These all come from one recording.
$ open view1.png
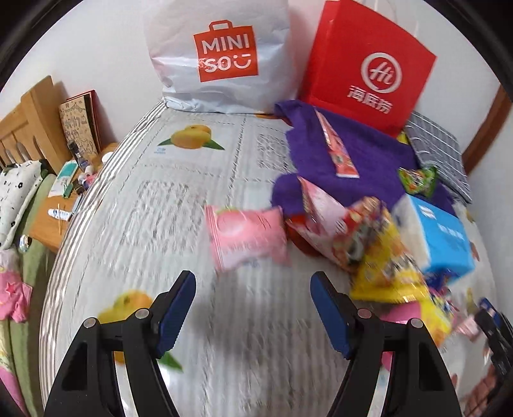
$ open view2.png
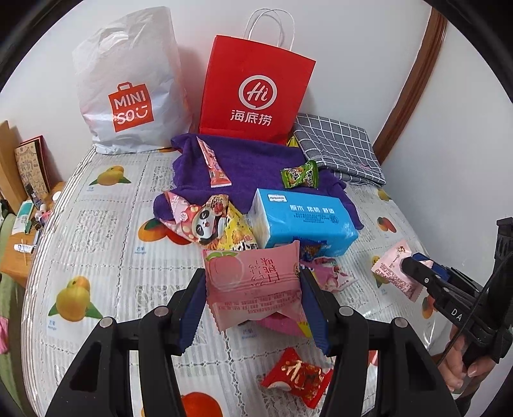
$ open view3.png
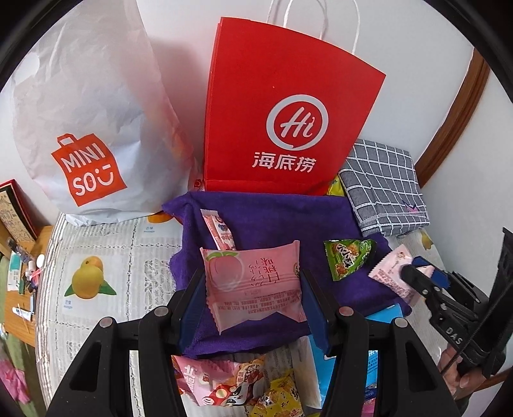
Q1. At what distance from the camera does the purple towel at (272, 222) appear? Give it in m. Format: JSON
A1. {"estimate_m": 0.310}

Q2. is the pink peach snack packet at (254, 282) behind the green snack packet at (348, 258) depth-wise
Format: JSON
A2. {"estimate": false}

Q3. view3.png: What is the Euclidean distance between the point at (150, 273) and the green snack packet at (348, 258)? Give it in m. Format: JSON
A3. {"estimate_m": 0.277}

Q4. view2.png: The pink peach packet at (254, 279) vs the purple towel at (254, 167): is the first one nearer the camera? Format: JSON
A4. {"estimate": true}

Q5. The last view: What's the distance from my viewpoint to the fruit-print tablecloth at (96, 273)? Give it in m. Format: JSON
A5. {"estimate_m": 0.199}

